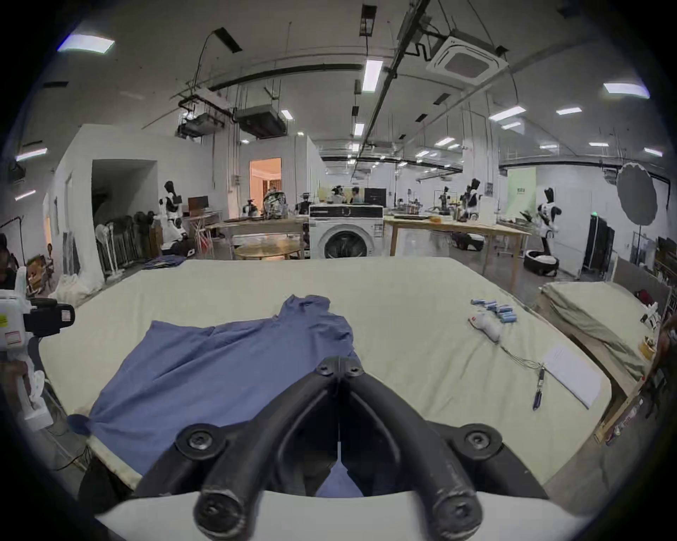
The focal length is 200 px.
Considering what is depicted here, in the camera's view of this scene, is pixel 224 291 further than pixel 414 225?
No

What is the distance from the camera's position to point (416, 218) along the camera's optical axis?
1.683 metres

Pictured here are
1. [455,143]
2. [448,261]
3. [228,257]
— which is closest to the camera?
[448,261]

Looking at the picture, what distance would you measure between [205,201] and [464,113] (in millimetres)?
8660

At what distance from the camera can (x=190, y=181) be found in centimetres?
429.8

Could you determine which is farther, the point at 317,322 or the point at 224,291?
the point at 224,291

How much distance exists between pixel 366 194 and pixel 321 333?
310.70 inches

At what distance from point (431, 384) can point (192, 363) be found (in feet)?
1.675

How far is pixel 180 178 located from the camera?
3.908 m

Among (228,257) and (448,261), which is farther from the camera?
(228,257)

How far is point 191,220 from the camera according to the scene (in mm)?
3716

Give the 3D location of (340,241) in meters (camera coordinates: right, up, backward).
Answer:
(0.015, 0.234, -1.612)

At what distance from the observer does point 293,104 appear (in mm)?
6205

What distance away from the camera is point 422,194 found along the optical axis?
7.273 m

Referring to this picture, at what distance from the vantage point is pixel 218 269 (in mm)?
940

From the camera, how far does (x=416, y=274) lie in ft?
2.839

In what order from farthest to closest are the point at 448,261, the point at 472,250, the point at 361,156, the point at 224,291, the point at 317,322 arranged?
the point at 361,156
the point at 472,250
the point at 448,261
the point at 224,291
the point at 317,322

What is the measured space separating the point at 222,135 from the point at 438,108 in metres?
8.317

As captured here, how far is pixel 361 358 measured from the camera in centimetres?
41.3

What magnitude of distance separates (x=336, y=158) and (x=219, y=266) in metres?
8.046

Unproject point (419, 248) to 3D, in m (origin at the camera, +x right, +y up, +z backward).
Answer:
(1.760, 0.482, -4.131)

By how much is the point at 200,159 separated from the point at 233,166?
1134mm

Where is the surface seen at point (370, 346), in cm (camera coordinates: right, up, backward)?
(7.6, -17.8, -44.9)
